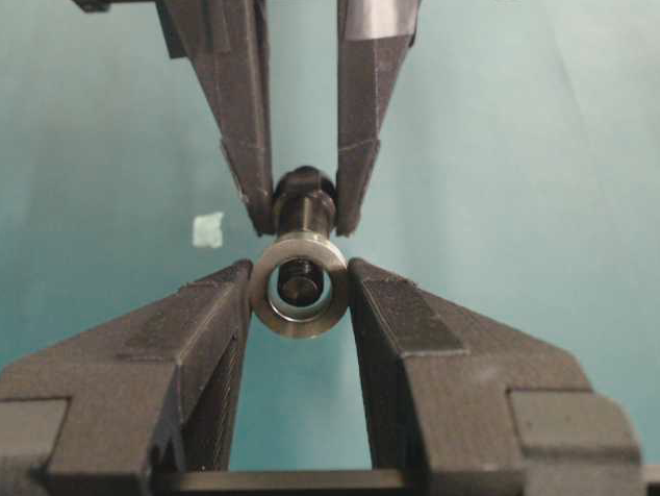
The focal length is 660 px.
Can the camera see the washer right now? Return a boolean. True
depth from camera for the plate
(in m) No plate in view
